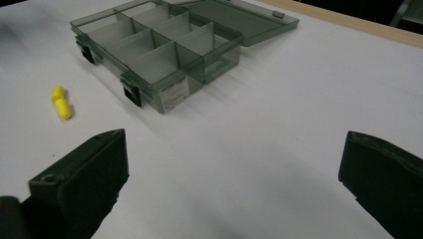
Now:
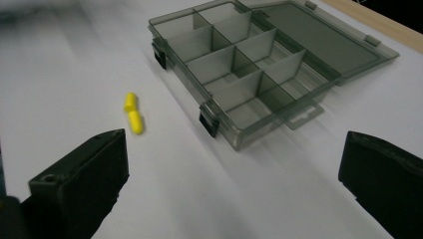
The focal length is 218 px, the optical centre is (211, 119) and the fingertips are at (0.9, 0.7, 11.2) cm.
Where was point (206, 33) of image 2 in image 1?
[126, 25]
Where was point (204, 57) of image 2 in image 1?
[121, 40]
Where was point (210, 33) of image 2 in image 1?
[130, 25]
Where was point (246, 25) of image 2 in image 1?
[166, 16]
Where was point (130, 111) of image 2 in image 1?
[56, 100]
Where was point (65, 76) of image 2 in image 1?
out of view
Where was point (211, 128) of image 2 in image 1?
[134, 97]
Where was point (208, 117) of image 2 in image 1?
[128, 86]
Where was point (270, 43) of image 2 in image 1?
[188, 26]
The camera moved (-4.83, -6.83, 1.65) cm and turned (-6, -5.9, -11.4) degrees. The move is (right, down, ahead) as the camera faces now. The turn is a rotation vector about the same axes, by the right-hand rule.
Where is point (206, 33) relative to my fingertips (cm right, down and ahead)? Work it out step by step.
Match in image 1: (126, 25)
Lens distortion: small
Corrected for the turn = (126, 25) rotated by (6, 5.9, 11.4) degrees = (170, -13)
Parallax in y = -13 − 33 = -46 px
Pixels from centre = -13 − 119 = -132 px
Depth = (focal length × move down − pixels from centre × move ahead) / parallax = (218 × (-6.83) − (-132) × 1.65) / (-46) = (-1488.94 − (-217.8)) / (-46) = -1271.14 / (-46) = 27.6 cm
Right of the camera = (x − centre x) × depth / focal length = (206 − 211) × 27.6 / 218 = -0.6 cm
Down from the camera = (y − centre y) × depth / focal length = (33 − 119) × 27.6 / 218 = -10.9 cm
From the fingertips = (right, down, depth) − fingertips = (-0.6, -10.9, 27.6) − (0.9, 0.7, 11.2) = (-1.5, -11.6, 16.4) cm
Is that point where the fingertips would close? no
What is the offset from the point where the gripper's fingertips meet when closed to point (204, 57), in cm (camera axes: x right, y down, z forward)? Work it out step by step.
Match in image 1: (121, 40)
Lens distortion: small
Corrected for the turn = (121, 40) rotated by (6, 5.9, 11.4) degrees = (162, 2)
Parallax in y = 2 − 57 = -55 px
Pixels from centre = 2 − 119 = -117 px
Depth = (focal length × move down − pixels from centre × move ahead) / parallax = (218 × (-6.83) − (-117) × 1.65) / (-55) = (-1488.94 − (-193.05)) / (-55) = -1295.89 / (-55) = 23.6 cm
Right of the camera = (x − centre x) × depth / focal length = (204 − 211) × 23.6 / 218 = -0.8 cm
Down from the camera = (y − centre y) × depth / focal length = (57 − 119) × 23.6 / 218 = -6.7 cm
From the fingertips = (right, down, depth) − fingertips = (-0.8, -6.7, 23.6) − (0.9, 0.7, 11.2) = (-1.7, -7.4, 12.4) cm
Is that point where the fingertips would close? no
